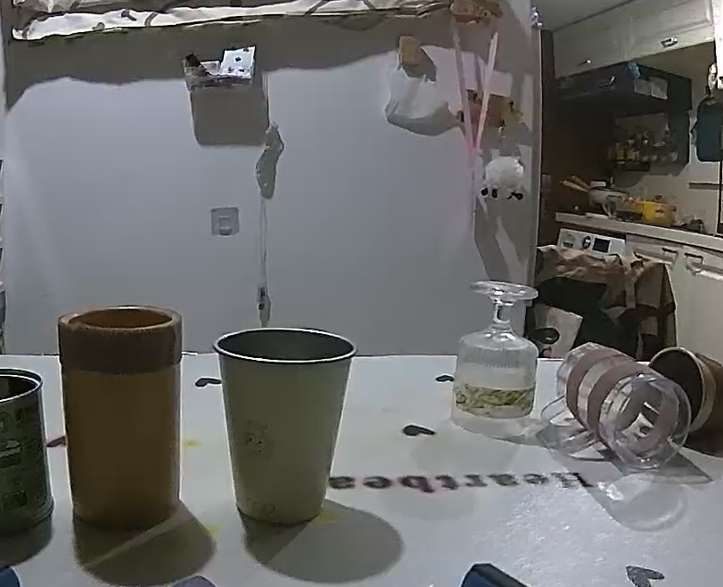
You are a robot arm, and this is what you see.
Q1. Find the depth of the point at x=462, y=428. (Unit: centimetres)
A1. 55.4 cm.

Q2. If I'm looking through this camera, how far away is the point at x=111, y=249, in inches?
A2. 50.1 in.

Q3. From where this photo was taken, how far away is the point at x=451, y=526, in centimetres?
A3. 38.2 cm.

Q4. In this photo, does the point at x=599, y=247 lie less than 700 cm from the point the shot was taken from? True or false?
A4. True.

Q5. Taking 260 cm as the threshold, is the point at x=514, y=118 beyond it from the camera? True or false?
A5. False.

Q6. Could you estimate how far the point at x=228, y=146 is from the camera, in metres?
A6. 1.283 m.

